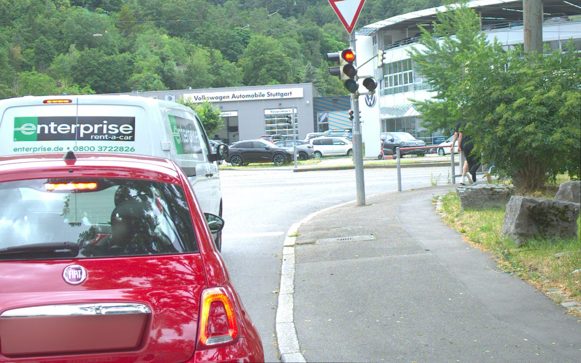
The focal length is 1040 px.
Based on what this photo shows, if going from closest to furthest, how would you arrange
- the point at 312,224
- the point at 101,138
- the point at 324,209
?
the point at 101,138 → the point at 312,224 → the point at 324,209

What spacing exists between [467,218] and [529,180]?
15.0ft

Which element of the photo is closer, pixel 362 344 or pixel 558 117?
pixel 362 344

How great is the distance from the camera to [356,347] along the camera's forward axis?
7335 millimetres

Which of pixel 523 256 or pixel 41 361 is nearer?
pixel 41 361

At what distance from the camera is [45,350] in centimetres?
403

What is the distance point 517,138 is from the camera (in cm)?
1791

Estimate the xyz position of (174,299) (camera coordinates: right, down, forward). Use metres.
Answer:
(-0.47, 0.49, 4.25)

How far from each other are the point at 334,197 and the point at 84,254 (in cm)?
1760

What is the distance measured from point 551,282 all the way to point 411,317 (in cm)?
186

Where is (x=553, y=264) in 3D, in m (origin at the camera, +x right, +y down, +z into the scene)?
(2.60, 0.85, 10.19)

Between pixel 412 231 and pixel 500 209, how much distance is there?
6.53 feet

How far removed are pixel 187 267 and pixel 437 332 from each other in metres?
3.71

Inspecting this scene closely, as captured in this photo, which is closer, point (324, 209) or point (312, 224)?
point (312, 224)

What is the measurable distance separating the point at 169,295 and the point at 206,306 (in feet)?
0.54

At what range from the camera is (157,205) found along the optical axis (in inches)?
176

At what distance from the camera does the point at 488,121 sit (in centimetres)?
1834

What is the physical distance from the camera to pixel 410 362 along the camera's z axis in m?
6.79

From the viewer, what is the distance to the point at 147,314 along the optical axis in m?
4.14

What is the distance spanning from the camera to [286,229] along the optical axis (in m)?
17.0

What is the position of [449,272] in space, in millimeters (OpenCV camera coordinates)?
(1616, 948, 10424)

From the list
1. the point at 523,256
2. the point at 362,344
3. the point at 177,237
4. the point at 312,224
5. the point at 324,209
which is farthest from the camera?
the point at 324,209

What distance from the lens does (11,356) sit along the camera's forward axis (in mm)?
3842
